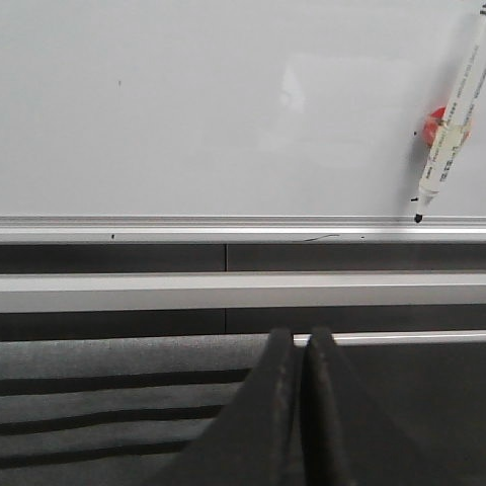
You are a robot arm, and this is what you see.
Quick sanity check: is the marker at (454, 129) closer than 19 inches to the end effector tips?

yes

